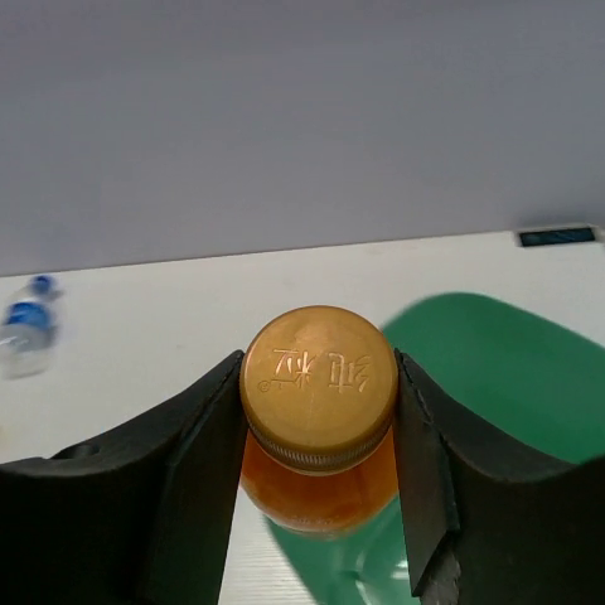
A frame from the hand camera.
### Looking at the picture, what's the actual width of the bottle @ [319, 377]? A rough figure will do.
0.03 metres.

### What's your best estimate of how long the bottle @ [319, 377] is? A rough figure will do.
0.07 metres.

### Compute the depth of the blue label @ [30, 314] in camera coordinates. A rough figure will do.
0.69 metres.

